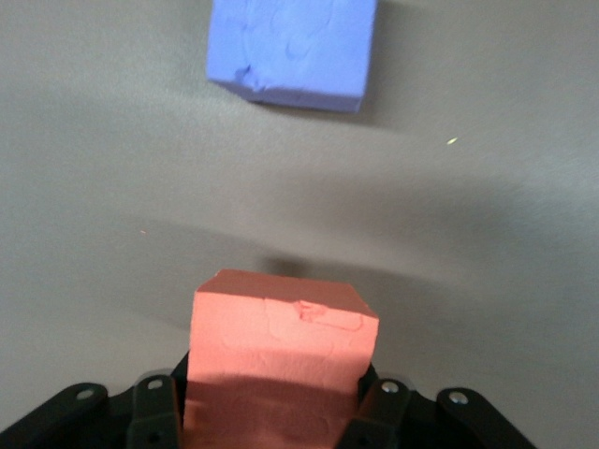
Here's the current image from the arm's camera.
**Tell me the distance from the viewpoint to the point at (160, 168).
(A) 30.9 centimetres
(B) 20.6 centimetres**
B

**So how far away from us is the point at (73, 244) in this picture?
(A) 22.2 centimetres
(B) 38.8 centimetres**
A

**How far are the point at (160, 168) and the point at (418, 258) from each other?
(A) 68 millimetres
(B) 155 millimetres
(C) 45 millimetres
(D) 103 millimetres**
B

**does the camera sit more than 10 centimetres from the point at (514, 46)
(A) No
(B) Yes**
B

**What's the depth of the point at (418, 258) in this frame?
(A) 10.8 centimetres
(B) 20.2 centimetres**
B

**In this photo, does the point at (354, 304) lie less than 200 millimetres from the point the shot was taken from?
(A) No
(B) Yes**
B

